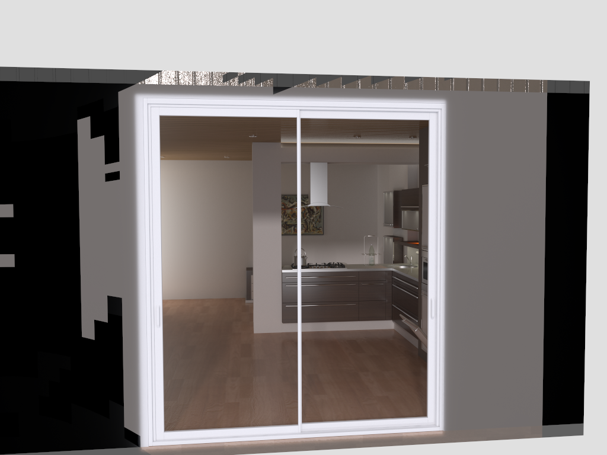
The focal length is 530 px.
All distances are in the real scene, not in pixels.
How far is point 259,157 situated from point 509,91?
3931mm

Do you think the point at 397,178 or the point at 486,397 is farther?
the point at 397,178

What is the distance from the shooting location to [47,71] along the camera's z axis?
12.4 ft

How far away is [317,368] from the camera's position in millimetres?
5826

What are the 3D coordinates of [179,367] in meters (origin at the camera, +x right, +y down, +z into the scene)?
(-1.38, 1.57, 5.89)

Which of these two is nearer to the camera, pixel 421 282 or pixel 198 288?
pixel 421 282

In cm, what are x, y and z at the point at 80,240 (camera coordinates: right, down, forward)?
(-162, 10, 384)

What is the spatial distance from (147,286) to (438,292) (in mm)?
2250

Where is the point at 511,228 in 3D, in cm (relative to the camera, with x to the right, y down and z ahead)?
(167, 1, 420)

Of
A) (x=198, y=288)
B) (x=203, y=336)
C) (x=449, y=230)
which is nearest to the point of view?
(x=449, y=230)

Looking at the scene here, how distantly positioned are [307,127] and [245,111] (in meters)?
2.12

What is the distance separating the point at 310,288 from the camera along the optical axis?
746 cm

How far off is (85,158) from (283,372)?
311 cm

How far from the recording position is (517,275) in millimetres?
4222

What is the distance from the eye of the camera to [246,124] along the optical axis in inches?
227

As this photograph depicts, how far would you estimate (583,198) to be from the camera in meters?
4.26

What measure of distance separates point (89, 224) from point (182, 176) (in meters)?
6.43

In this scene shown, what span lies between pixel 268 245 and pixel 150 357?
3.64m

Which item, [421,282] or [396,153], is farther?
[396,153]

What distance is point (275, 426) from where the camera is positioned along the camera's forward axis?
13.4 feet

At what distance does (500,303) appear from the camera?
13.8 feet

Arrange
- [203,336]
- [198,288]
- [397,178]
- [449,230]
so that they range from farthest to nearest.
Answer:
1. [198,288]
2. [397,178]
3. [203,336]
4. [449,230]

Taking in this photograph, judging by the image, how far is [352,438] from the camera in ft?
13.5
